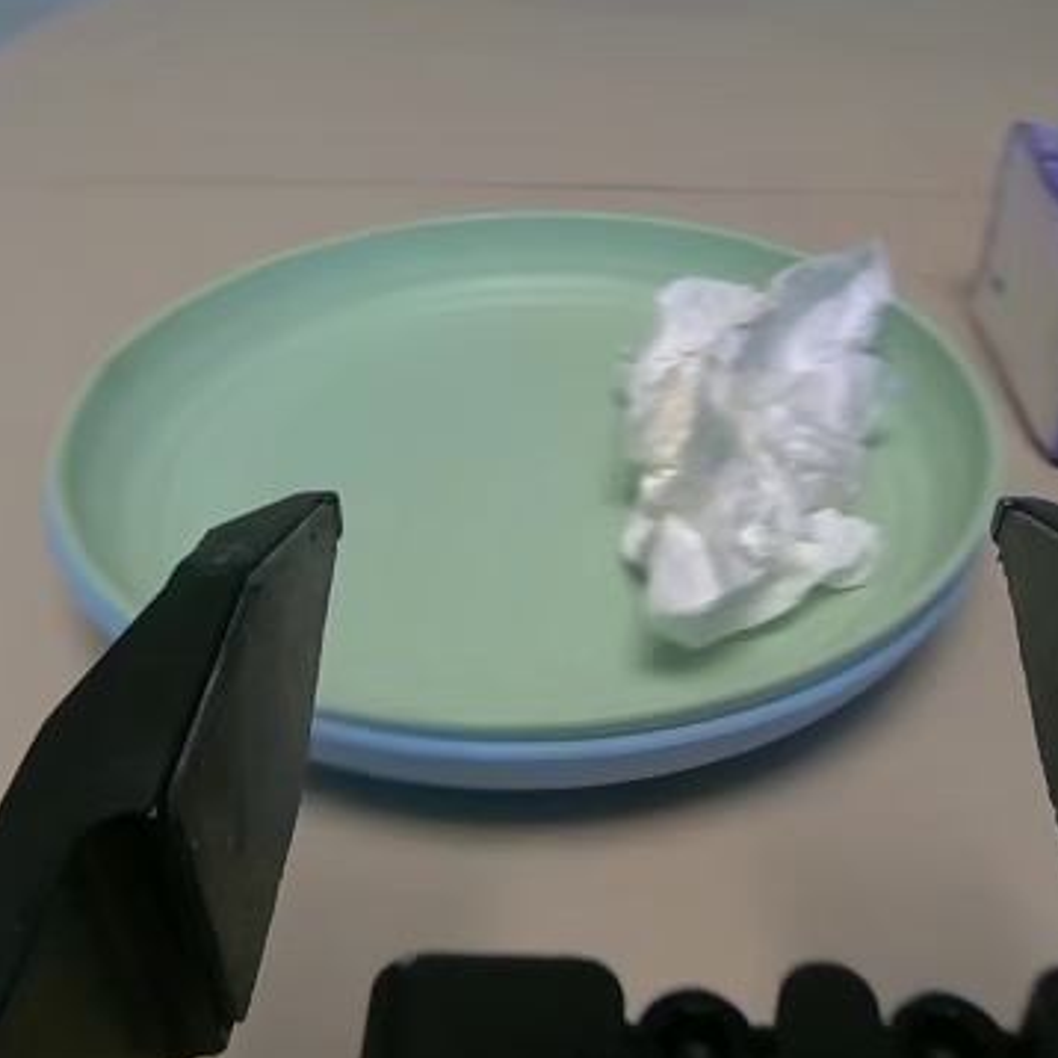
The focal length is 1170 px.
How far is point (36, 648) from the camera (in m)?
0.212
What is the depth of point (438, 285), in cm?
31.2
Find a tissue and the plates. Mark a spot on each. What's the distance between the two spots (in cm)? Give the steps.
Tissue: at (752, 459), depth ≈ 19.5 cm
Plates: at (412, 459), depth ≈ 25.6 cm
Difference in the image plane ≈ 6.5 cm
Depth difference = 25.6 - 19.5 = 6.1 cm
Straight-line distance = sqrt(difference in the image plane^2 + depth difference^2) = sqrt(6.5^2 + 6.1^2) = 8.9 cm
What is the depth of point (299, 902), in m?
0.166
